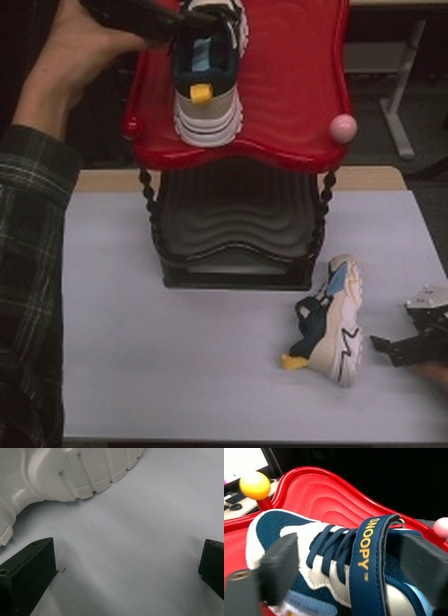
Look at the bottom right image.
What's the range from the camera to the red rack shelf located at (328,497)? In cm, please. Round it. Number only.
26
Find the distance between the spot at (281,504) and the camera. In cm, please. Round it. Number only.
22
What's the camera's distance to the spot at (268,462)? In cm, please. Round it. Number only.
163
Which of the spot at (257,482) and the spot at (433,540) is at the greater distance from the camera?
spot at (433,540)
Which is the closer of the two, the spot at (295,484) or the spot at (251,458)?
spot at (295,484)
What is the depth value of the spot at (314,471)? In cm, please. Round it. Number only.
28
